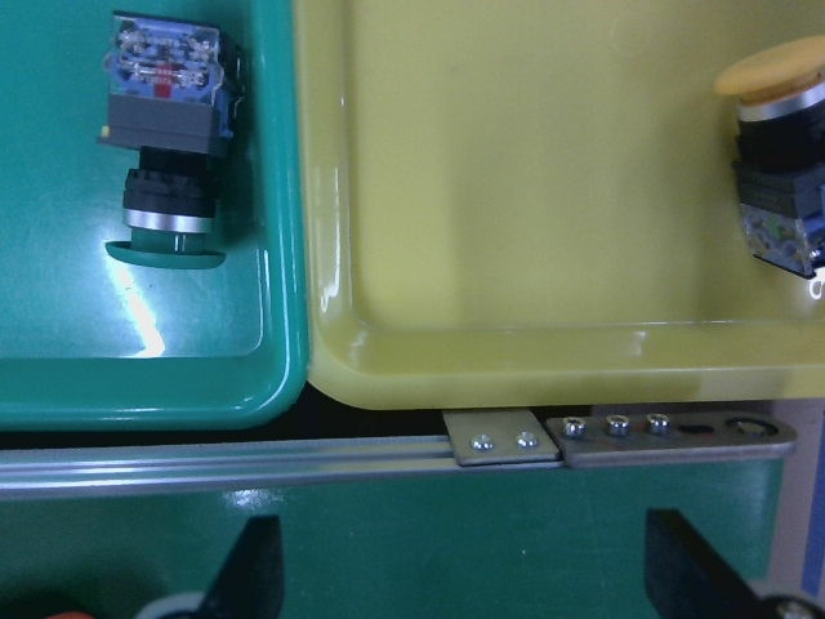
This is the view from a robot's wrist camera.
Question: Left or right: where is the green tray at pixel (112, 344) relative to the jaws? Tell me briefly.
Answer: Easy: left.

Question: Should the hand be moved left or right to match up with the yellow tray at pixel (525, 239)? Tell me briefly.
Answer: My answer: right.

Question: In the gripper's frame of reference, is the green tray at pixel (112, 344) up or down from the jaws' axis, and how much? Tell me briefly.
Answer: Just 1.4 in up.

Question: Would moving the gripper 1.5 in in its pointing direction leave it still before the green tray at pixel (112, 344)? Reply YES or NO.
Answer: YES

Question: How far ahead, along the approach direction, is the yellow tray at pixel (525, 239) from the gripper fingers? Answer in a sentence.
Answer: I'd say 3.5 in.

